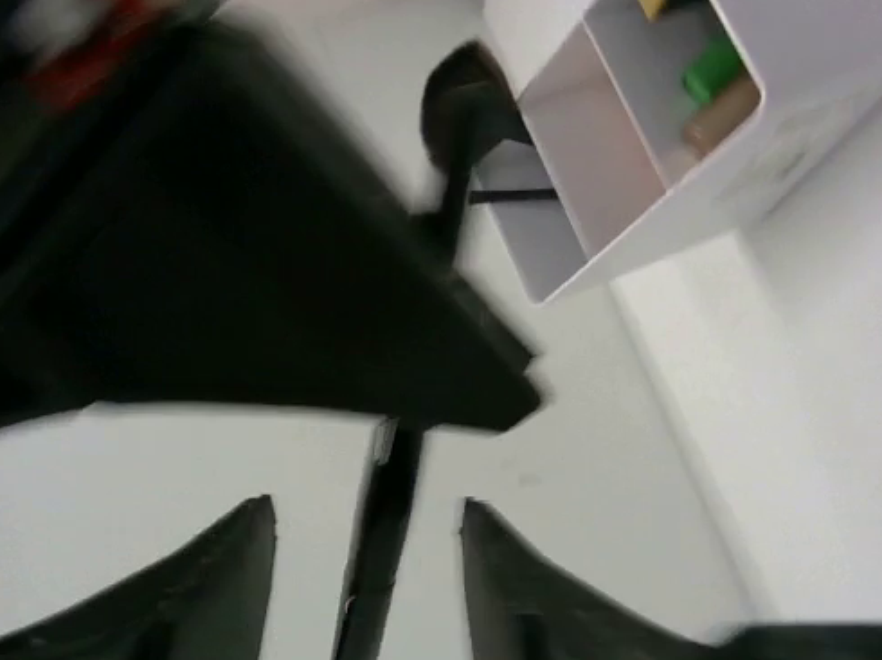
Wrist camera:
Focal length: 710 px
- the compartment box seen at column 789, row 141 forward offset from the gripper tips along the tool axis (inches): 7.7
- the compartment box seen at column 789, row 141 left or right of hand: right
